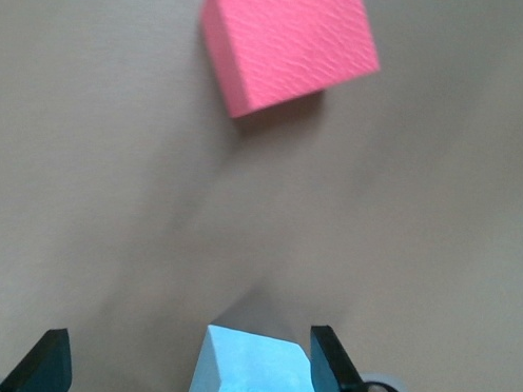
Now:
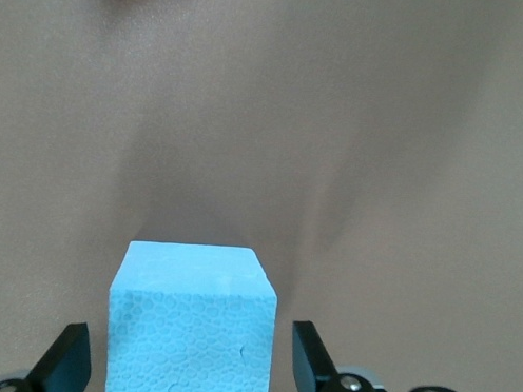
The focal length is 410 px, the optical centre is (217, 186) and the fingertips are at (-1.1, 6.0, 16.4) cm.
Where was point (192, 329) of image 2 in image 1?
out of view
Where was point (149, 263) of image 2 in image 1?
[234, 355]
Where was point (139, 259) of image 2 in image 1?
[225, 349]
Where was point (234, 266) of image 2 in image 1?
[294, 365]
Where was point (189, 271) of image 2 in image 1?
[265, 368]
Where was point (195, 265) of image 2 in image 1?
[266, 361]
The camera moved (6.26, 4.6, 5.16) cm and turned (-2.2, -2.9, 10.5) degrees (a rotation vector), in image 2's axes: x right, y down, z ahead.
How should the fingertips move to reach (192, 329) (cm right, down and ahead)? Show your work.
Match in image 1: out of view, so can't triangulate
Depth by eye ≈ 14.0 cm
Right of the camera = (x - centre x) · depth / focal length = (192 - 217) · 14.0 / 410 = -0.9 cm
Down from the camera = (y - centre y) · depth / focal length = (329 - 186) · 14.0 / 410 = 4.9 cm
From the fingertips = (right, down, depth) - fingertips = (-0.9, 4.9, 14.0) - (-1.1, 6.0, 16.4) = (0.2, -1.1, -2.4) cm
Between the fingers? maybe
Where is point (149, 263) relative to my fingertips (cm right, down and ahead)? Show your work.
Match in image 1: (234, 355)
Lens distortion: small
Without the rotation = (234, 355) rotated by (2.2, 2.9, -10.5) degrees = (283, 330)
Disparity in x = 283 - 149 = 134 px
Pixels from centre = 283 - 217 = 66 px
Depth = (focal length · move right - pixels from centre · move ahead) / disparity = (410 · 6.26 - 66 · 5.16) / 134 = (2566.6 - 340.56) / 134 = 2226.04 / 134 = 16.6 cm
Right of the camera = (x - centre x) · depth / focal length = (149 - 217) · 16.6 / 410 = -2.8 cm
Down from the camera = (y - centre y) · depth / focal length = (263 - 186) · 16.6 / 410 = 3.1 cm
From the fingertips = (right, down, depth) - fingertips = (-2.8, 3.1, 16.6) - (-1.1, 6.0, 16.4) = (-1.7, -2.9, 0.2) cm
Between the fingers? no
